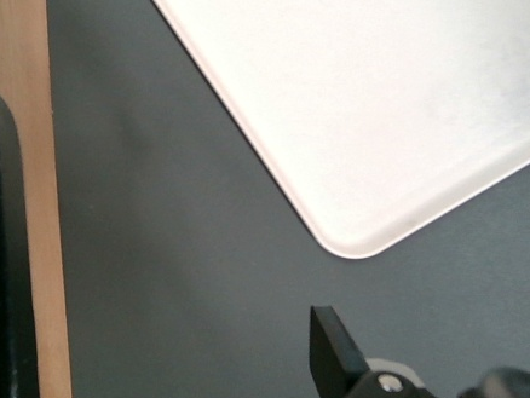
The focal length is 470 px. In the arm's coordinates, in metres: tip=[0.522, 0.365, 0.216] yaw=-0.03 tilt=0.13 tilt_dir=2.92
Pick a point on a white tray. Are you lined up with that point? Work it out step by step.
White tray: pixel (378, 15)
Spot straight below the gripper: (221, 190)
Gap right in the picture: about 0.122 m
Gap up in the picture: about 0.135 m
Picture right, in the arm's axes = (cos(yaw), sin(yaw)) = (cos(-0.03), sin(-0.03)) = (1.000, -0.030)
Picture up, in the arm's axes = (-sin(yaw), cos(yaw)) = (0.030, 1.000)
Move = gap right * picture right + gap up * picture up = 0.122 * (1.000, -0.030) + 0.135 * (0.030, 1.000) = (0.126, 0.131) m
Goal = tip + move = (0.522, 0.365) + (0.126, 0.131) = (0.648, 0.496) m
Distance to move = sqrt(0.126^2 + 0.131^2) = 0.182 m
Lined up (within 0.02 m)? 0.182 >= 0.02, so no
